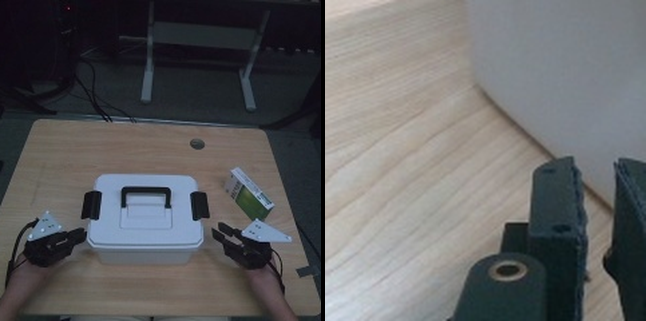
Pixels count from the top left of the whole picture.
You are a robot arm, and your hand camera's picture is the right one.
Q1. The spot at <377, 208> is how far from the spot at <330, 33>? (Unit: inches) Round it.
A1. 4 in

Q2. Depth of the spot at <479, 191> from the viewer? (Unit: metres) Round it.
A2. 0.17 m

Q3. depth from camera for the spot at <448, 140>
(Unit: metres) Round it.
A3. 0.19 m

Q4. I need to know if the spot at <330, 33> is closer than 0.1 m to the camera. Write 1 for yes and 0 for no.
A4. 0

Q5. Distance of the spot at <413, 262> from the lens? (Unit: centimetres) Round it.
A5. 15 cm

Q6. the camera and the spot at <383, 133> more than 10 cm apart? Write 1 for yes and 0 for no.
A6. 1

